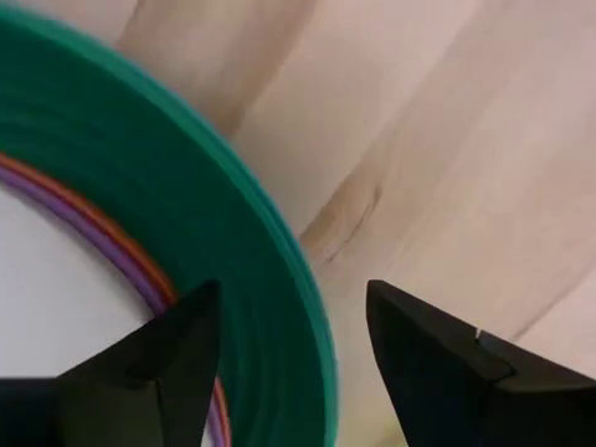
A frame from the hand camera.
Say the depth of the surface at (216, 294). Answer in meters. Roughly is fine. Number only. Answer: 0.10
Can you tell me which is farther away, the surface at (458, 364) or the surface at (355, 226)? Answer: surface at (355, 226)
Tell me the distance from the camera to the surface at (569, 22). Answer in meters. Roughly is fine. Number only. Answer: 0.13
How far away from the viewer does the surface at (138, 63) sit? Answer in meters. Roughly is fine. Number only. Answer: 0.13
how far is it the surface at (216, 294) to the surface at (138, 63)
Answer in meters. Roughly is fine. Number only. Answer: 0.09
